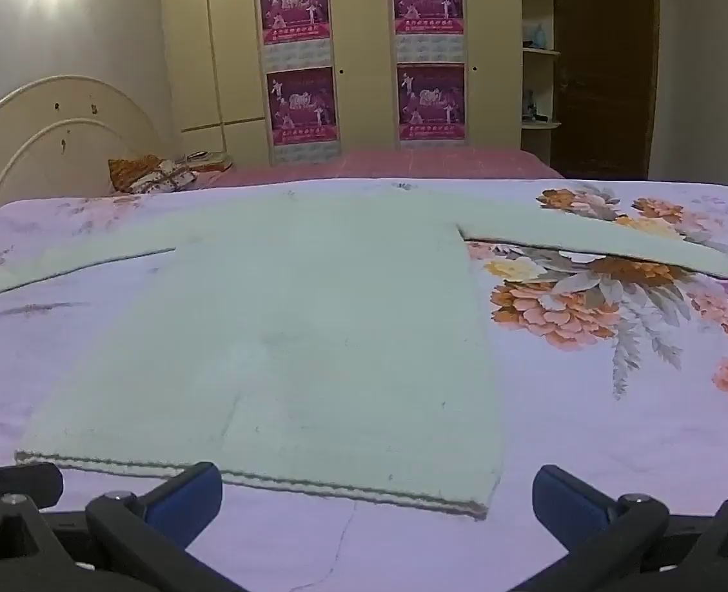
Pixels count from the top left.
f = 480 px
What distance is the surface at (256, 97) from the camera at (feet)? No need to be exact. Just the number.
9

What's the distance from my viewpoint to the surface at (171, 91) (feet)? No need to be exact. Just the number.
9

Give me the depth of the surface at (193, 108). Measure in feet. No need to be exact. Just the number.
9

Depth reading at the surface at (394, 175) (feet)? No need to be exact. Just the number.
6

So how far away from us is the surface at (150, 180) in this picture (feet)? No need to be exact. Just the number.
7

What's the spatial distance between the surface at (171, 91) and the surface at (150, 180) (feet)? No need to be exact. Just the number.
3

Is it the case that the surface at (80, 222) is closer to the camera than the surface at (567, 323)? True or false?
false

